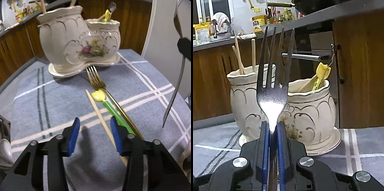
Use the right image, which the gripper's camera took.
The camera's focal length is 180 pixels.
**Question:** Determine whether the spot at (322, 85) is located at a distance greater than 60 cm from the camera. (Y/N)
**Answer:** N

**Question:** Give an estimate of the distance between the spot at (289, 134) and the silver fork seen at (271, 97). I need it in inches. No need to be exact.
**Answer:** 6 in

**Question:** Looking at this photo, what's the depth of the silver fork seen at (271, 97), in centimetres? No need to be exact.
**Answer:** 15 cm

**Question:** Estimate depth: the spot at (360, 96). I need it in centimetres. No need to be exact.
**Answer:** 59 cm

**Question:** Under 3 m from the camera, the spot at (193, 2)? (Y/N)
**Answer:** Y

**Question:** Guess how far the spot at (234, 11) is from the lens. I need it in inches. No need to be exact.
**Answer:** 76 in

